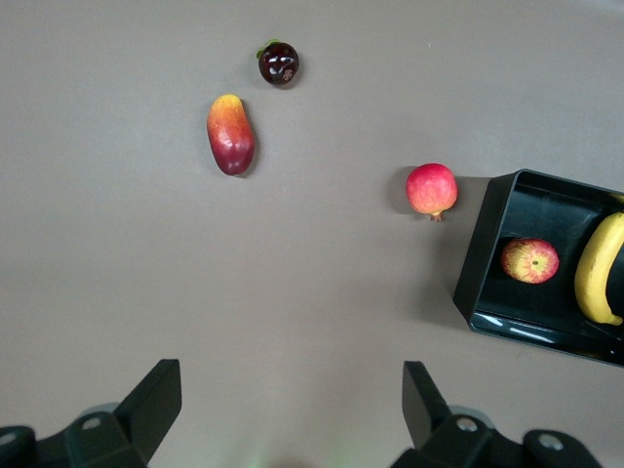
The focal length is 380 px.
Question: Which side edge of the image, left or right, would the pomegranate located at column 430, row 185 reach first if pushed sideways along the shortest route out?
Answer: right

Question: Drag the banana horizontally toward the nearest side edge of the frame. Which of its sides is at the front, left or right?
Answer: right

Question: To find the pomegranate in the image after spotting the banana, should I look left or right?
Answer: left

